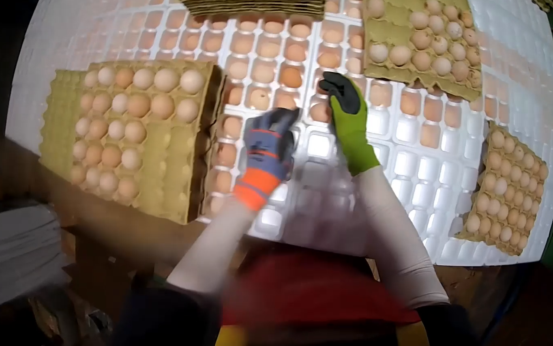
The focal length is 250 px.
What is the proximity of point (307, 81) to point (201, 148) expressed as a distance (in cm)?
23.8

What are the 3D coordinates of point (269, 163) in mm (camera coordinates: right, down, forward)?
(-12, -16, 409)

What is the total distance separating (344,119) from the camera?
384 millimetres

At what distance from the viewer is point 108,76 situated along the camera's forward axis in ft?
1.187

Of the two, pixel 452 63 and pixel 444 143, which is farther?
pixel 444 143

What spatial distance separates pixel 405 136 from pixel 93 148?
2.029ft

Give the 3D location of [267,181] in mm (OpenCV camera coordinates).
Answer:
(-15, 14, 411)

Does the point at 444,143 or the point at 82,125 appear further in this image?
the point at 444,143

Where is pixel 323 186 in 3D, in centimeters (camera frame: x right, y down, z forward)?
(9.5, 2.9, 50.0)

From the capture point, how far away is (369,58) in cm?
41.1

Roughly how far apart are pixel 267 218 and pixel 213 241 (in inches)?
7.80

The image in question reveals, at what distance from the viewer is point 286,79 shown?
499 millimetres

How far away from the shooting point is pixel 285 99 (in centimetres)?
50.3

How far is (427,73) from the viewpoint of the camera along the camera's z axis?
1.311 ft

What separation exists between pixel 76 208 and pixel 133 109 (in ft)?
5.642

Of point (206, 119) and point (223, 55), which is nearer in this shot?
point (206, 119)

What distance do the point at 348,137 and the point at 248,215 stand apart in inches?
7.89

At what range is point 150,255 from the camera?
118.9 cm

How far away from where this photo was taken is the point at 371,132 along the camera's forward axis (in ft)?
1.522

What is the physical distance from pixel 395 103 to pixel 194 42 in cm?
46.4

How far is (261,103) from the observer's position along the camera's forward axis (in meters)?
0.516
